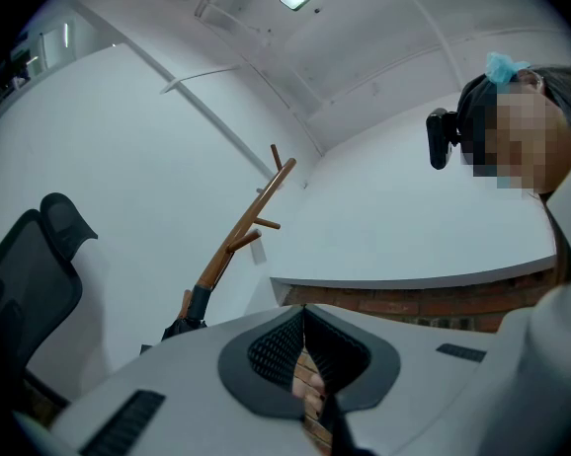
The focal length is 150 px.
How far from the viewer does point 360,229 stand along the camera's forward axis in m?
0.613

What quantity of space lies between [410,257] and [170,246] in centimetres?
103.4

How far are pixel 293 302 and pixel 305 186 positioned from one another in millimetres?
1059

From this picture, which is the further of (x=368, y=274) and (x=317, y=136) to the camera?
(x=317, y=136)

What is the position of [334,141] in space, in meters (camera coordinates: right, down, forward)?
(0.596, -1.095, 1.670)

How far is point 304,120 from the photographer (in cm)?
161.0

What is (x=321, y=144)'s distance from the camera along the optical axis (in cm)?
174.7

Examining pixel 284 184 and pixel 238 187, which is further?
pixel 284 184

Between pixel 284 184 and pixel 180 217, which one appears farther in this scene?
pixel 284 184

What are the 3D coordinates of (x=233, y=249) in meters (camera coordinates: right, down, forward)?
(-0.113, 0.045, 0.315)

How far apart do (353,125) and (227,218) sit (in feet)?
5.485

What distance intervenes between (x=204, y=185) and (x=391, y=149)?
126.2cm

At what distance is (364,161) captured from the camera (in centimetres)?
98.3

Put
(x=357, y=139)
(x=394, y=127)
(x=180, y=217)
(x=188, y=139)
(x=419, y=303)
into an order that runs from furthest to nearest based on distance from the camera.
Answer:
(x=357, y=139)
(x=394, y=127)
(x=188, y=139)
(x=180, y=217)
(x=419, y=303)

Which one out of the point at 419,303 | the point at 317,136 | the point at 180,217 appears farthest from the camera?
the point at 317,136

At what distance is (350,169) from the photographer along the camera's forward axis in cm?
104.5

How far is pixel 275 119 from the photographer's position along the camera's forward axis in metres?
1.332

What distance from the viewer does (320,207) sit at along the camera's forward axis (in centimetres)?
97.4

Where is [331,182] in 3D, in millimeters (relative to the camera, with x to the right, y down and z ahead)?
(358, -366, 1116)

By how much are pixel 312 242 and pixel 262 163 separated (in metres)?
0.764

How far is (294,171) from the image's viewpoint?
1362mm

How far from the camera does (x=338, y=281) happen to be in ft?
1.756

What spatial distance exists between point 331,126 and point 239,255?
174.1 cm
